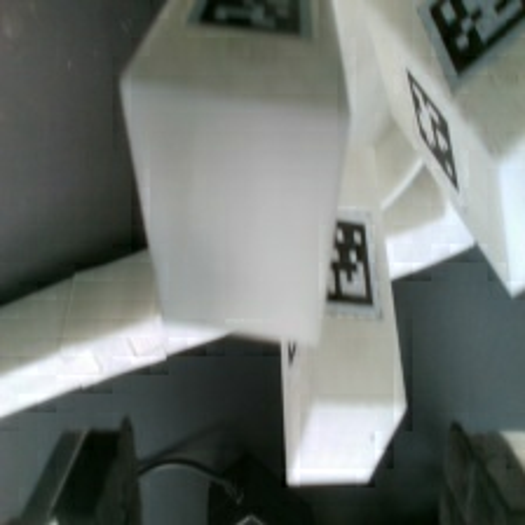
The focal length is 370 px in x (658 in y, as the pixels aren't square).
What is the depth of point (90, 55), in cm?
16.0
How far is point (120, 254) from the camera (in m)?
0.21
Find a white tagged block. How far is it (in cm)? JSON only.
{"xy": [237, 118], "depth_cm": 5.6}
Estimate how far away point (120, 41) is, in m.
0.16
